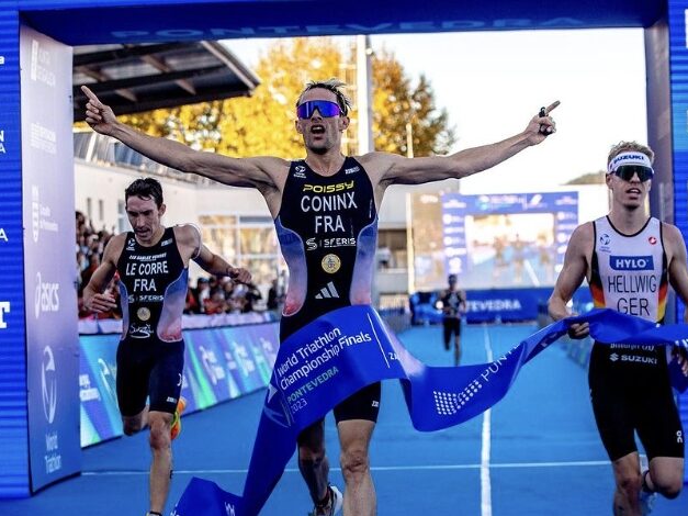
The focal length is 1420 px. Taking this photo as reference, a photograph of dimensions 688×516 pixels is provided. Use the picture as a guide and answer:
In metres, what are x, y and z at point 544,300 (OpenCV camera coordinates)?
(7.40, 1.56, 52.12)

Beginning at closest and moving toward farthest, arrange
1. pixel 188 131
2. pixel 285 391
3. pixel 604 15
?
pixel 285 391
pixel 604 15
pixel 188 131

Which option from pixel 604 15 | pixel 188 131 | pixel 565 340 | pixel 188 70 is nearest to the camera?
pixel 604 15

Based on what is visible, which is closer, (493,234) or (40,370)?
(40,370)

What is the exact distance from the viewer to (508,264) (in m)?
55.6

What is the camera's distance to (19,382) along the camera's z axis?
12036 mm

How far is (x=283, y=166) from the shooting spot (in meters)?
8.03

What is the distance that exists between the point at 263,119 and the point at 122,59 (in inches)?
1336

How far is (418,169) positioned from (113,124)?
5.74 ft

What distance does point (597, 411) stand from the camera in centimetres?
799

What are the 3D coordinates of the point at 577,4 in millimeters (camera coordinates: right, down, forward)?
(1961, -2122, 11864)

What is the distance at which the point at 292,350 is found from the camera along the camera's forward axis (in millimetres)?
7593

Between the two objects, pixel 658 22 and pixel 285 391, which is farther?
pixel 658 22

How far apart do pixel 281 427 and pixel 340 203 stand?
1289 millimetres

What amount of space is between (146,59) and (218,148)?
116ft

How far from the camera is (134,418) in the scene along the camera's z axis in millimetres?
10907

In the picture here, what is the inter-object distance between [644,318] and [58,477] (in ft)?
22.0

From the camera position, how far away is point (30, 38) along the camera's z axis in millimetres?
12341

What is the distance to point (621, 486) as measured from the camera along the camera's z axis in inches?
309

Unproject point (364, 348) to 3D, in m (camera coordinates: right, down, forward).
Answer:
(0.11, 0.48, 7.46)

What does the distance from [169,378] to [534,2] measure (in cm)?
451

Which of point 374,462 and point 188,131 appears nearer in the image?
point 374,462

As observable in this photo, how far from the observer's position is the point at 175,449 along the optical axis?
621 inches
